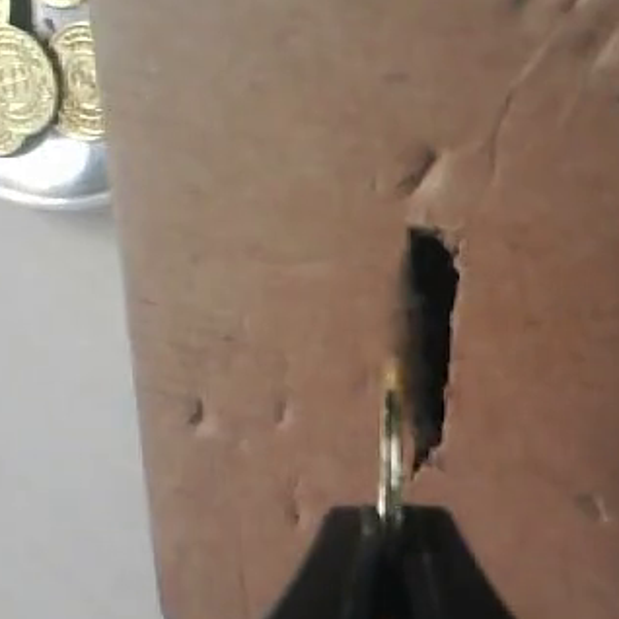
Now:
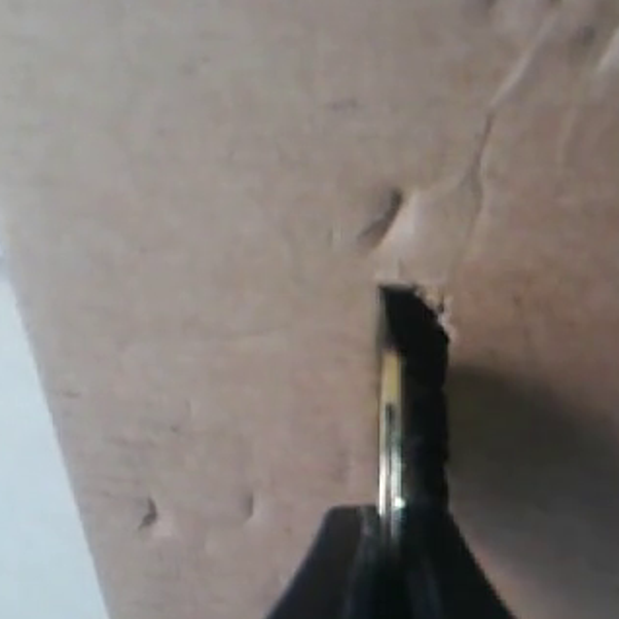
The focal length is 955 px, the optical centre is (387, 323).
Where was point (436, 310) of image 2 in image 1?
[452, 252]
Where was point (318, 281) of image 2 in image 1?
[360, 220]
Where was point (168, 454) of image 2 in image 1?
[219, 360]
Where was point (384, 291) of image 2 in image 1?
[412, 233]
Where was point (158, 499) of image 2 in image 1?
[206, 400]
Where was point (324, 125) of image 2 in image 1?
[380, 92]
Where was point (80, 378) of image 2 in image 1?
[157, 288]
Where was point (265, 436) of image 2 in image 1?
[301, 350]
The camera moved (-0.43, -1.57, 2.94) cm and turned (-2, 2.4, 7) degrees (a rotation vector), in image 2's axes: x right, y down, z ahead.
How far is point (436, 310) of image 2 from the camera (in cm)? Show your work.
In image 1: (452, 252)
Lens distortion: small
Corrected for the turn = (452, 252) rotated by (2, -2.4, -7) degrees = (401, 214)
Shift in y = 214 − 310 = -96 px
Pixels from centre = 214 − 323 = -109 px
Depth = (focal length × move down − pixels from centre × move ahead) / shift = (955 × (-1.57) − (-109) × 2.94) / (-96) = (-1499.35 − (-320.46)) / (-96) = -1178.89 / (-96) = 12.3 cm
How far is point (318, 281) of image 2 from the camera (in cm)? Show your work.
In image 1: (360, 220)
Lens distortion: small
Corrected for the turn = (360, 220) rotated by (2, -2.4, -7) degrees = (305, 192)
Shift in y = 192 − 281 = -89 px
Pixels from centre = 192 − 323 = -131 px
Depth = (focal length × move down − pixels from centre × move ahead) / shift = (955 × (-1.57) − (-131) × 2.94) / (-89) = (-1499.35 − (-385.14)) / (-89) = -1114.21 / (-89) = 12.5 cm
